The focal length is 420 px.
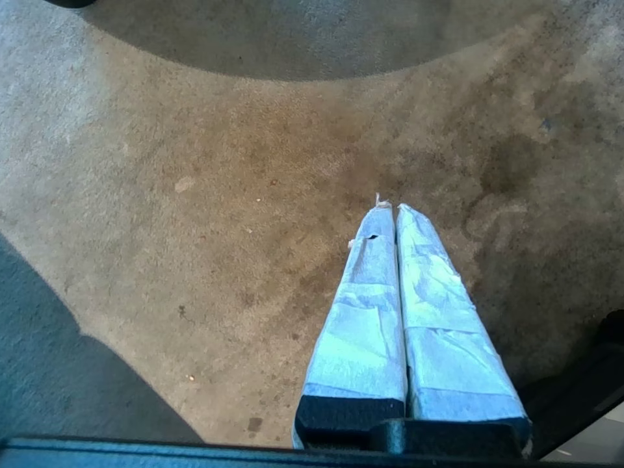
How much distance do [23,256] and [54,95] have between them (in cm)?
22.8

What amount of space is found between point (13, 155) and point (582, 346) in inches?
32.51

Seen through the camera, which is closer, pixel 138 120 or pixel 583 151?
pixel 583 151

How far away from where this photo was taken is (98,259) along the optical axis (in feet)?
2.006

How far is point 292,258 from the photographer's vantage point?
0.575 metres

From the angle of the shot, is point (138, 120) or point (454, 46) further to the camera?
point (138, 120)

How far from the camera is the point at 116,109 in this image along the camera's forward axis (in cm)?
60.2

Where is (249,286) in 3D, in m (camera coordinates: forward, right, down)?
(0.584, -0.083, 0.073)

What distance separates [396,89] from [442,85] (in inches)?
2.41

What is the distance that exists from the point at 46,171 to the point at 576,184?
72.3 cm

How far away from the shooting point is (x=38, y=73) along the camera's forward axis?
61.5cm

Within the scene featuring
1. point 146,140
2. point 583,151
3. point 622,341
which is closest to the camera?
point 622,341

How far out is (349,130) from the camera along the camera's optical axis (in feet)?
1.843

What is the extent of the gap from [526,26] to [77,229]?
66.7 cm

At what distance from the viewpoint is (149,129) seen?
0.596 m

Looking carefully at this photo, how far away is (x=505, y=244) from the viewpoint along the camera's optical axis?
0.540 meters

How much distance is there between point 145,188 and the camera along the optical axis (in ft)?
1.966

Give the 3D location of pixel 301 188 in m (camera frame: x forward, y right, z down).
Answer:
(0.572, -0.011, -0.060)

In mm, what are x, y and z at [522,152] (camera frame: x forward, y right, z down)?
(533, 280, -108)

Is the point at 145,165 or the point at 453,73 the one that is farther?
the point at 145,165

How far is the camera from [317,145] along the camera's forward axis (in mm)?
568

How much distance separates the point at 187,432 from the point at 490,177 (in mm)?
547

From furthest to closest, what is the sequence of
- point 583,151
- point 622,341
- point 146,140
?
point 146,140
point 583,151
point 622,341
